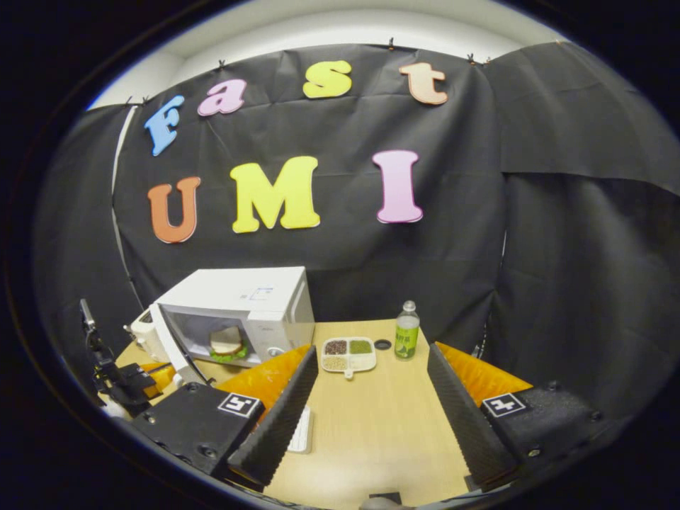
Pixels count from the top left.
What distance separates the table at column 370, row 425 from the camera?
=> Around 0.362 m.
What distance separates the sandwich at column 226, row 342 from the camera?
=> Around 0.585 m.
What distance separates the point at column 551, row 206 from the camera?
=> Around 0.445 m.
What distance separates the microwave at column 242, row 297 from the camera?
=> Around 0.521 m.
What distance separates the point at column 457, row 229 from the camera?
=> Around 0.762 m.
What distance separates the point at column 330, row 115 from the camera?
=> Around 0.704 m.
